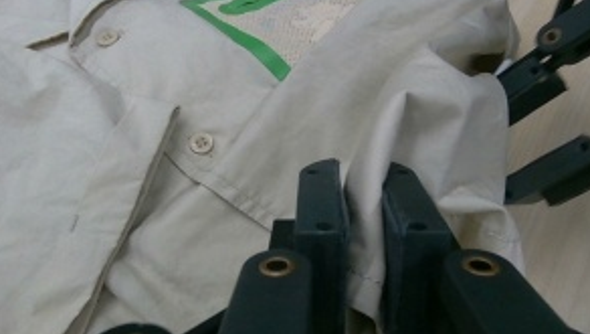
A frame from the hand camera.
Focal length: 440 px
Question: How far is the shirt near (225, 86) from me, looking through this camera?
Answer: 0.218 meters

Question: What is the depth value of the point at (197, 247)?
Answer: 0.176 meters

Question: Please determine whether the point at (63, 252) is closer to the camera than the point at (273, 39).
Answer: Yes

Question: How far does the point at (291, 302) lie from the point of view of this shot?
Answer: 0.061 meters

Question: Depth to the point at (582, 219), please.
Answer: 0.183 meters

